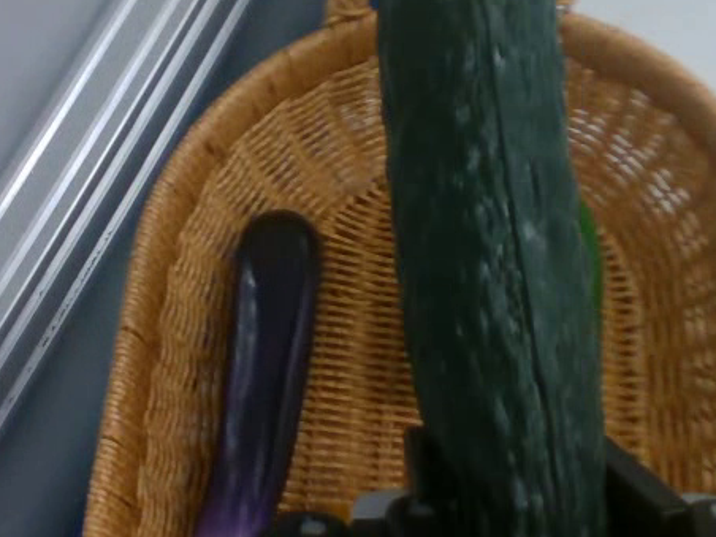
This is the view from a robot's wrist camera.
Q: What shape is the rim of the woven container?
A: The rim is curved and rounded.
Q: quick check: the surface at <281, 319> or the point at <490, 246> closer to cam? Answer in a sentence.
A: Comparing how far the surface at <281, 319> and the point at <490, 246> are from the camera, the nearer is the point at <490, 246>.
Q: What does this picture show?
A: A long dark green vegetable is held close to the camera above a woven wicker basket with an eggplant inside.
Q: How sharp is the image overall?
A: The image is somewhat soft and blurry.
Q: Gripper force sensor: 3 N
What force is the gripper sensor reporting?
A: 3 N
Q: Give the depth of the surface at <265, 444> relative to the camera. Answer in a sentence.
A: The range from the camera to the surface at <265, 444> is 392 millimetres.
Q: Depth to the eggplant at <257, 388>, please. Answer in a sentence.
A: From the look of it, the eggplant at <257, 388> is 399 millimetres from the camera.
